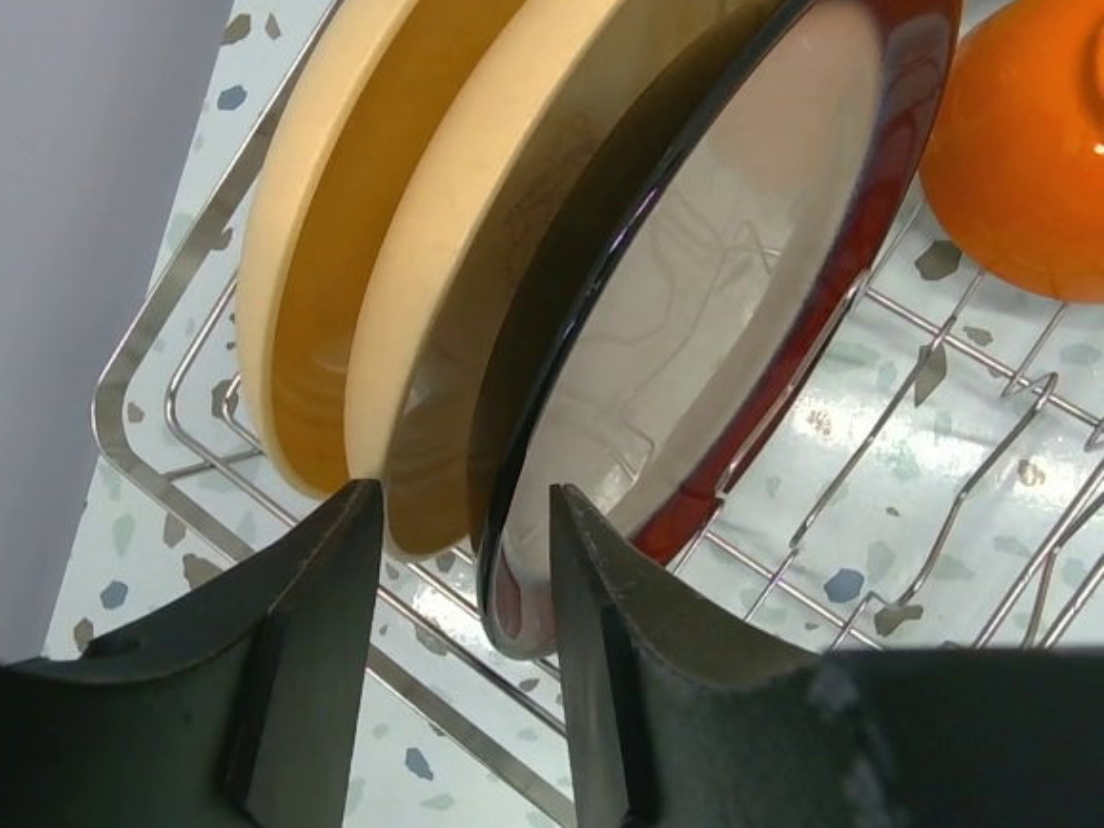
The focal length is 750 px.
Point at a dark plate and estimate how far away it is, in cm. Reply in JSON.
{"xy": [757, 250], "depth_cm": 21.1}
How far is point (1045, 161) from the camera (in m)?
0.229
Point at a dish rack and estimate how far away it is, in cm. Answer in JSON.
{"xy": [916, 508], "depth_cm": 28.9}
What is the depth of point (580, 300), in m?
0.118
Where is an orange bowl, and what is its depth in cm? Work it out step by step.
Pixel: (1013, 165)
Edge pixels: (1012, 4), (1012, 283)
Apparent span = 283 - 4 = 279 px
Real span ≈ 9.3 cm
Distance = focal length · real span / apparent span = 750 · 9.3 / 279 = 25.0 cm
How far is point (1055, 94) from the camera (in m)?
0.225
